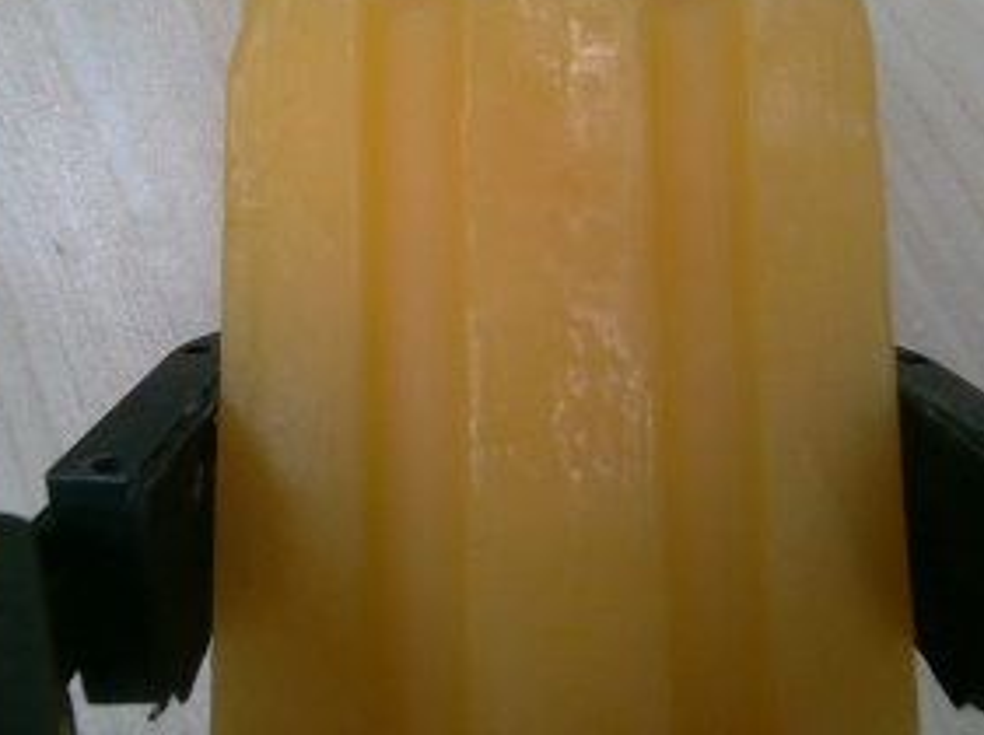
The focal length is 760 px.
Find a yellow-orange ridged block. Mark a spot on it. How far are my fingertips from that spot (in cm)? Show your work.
Where the fingertips would meet: pixel (524, 373), depth ≈ 11.2 cm
Yellow-orange ridged block: pixel (548, 330), depth ≈ 7.2 cm
Ahead = object depth - fingertip depth = 7.2 - 11.2 = -4.0 cm
Right of the fingertips ≈ -0.1 cm
Down from the fingertips ≈ -0.7 cm
Distance = √(ahead² + right² + down²) = √((-4.0)² + (-0.1)² + (-0.7)²) = 4.1 cm
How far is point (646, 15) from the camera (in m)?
0.07
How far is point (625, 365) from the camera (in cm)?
7.2
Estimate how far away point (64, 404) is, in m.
0.11
